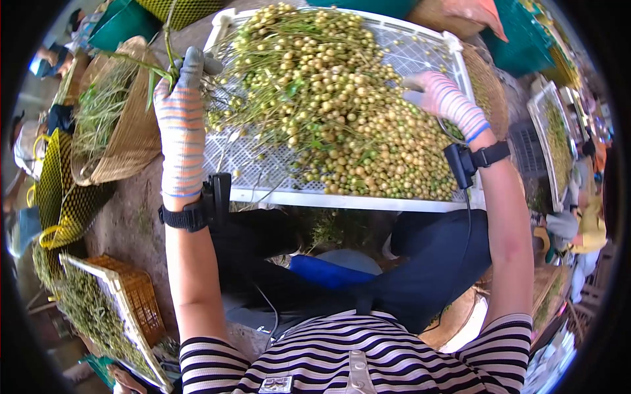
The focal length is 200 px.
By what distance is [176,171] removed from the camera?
16.5cm

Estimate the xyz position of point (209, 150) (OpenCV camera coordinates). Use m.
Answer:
(-0.255, -0.106, 0.452)

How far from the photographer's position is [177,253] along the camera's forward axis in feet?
0.63

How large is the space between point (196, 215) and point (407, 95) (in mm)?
368

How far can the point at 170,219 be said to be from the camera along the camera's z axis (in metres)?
0.18

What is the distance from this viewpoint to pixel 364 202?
0.40 m

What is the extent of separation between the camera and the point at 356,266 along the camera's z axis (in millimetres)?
552

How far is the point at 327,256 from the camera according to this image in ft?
1.89

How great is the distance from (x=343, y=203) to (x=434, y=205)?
22.6 centimetres

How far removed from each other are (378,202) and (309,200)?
14.3cm

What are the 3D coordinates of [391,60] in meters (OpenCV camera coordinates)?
(0.229, -0.383, 0.459)

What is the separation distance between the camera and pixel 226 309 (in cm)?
31.8

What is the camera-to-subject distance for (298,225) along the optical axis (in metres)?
0.67

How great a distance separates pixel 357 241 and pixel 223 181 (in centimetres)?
59.9

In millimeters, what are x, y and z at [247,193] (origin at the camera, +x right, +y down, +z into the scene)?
(-136, 1, 413)

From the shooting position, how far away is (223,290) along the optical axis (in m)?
0.30
